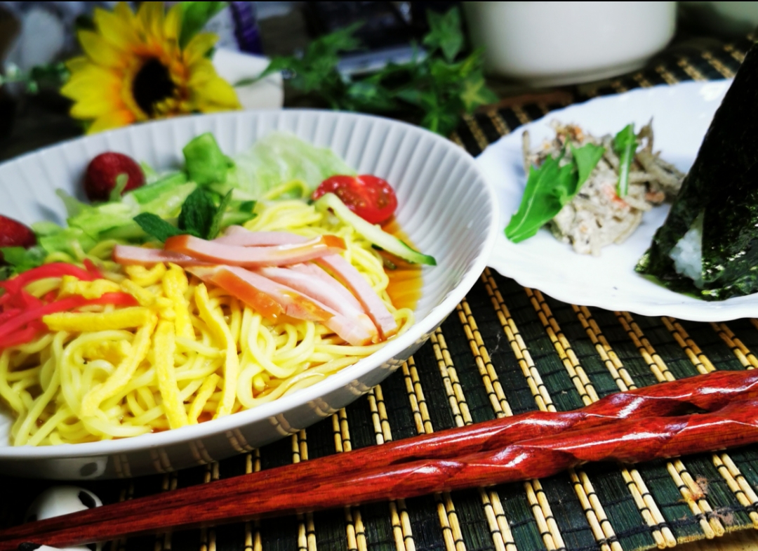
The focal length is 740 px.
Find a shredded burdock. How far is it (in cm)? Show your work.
Pixel: (600, 189)
Opposite edges: (526, 170), (678, 191)
Span in pixels = √((678 - 526)² + (191 - 170)²) = 153 px
True span ≈ 6.0 cm
Depth = focal length × true span / span in pixels = 740 × 6.0 / 153 = 29.0 cm
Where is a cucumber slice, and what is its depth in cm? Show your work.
Pixel: (372, 231)
Opposite edges: (319, 198), (436, 264)
Span in pixels = √((436 - 319)² + (264 - 198)²) = 134 px
True span ≈ 5.0 cm
Depth = focal length × true span / span in pixels = 740 × 5.0 / 134 = 27.6 cm
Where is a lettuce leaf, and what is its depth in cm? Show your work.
Pixel: (281, 165)
Opposite edges: (213, 187), (343, 161)
Span in pixels = √((343 - 213)² + (187 - 161)²) = 133 px
True span ≈ 5.9 cm
Depth = focal length × true span / span in pixels = 740 × 5.9 / 133 = 32.8 cm
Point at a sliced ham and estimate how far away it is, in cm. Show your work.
Pixel: (281, 301)
Opposite edges: (192, 267), (370, 337)
Span in pixels = √((370 - 192)² + (337 - 267)²) = 191 px
True span ≈ 6.1 cm
Depth = focal length × true span / span in pixels = 740 × 6.1 / 191 = 23.6 cm
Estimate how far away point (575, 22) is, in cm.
35.2
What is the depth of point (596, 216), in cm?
27.7
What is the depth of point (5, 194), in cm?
30.7
